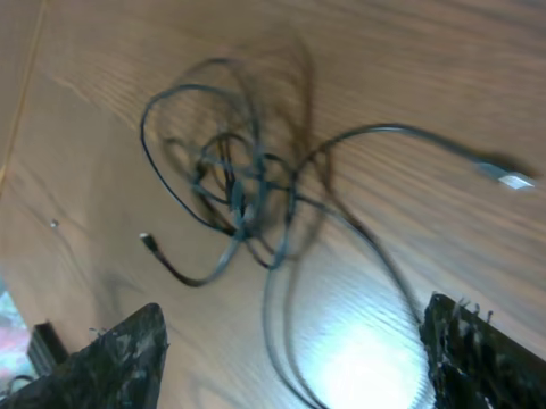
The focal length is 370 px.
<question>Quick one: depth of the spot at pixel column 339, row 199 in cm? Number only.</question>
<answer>31.8</answer>
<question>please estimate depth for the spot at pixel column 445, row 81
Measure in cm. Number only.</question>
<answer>27.0</answer>
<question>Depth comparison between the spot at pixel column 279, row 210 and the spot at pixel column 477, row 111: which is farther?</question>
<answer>spot at pixel column 279, row 210</answer>
